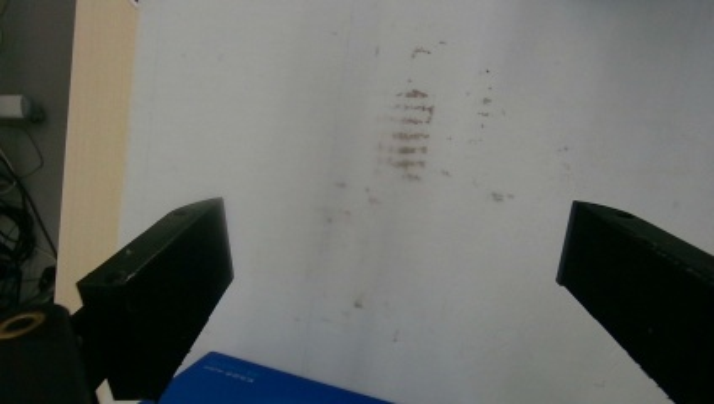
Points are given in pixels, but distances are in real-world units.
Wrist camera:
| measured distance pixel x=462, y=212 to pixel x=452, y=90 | 9.7 cm |
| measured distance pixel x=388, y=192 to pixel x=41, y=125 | 148.5 cm |
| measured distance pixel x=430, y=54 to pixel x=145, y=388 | 28.4 cm |
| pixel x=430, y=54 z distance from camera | 28.7 cm |
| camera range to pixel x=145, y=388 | 6.7 cm |
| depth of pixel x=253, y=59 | 31.6 cm |
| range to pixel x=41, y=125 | 124.8 cm |
